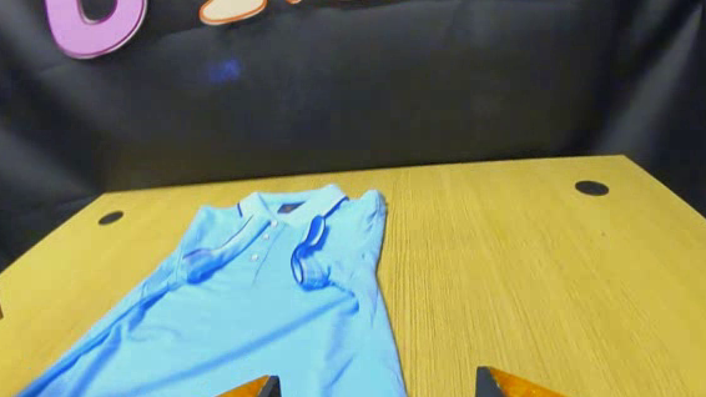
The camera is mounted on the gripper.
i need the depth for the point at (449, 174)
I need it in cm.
about 66.2 cm
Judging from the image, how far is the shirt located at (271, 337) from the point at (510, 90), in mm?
about 587 mm
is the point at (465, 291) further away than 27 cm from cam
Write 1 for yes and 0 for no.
1
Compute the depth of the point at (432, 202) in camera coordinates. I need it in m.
about 0.570 m
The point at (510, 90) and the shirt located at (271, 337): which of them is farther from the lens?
the point at (510, 90)
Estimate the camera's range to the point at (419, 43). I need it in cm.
about 61.0 cm
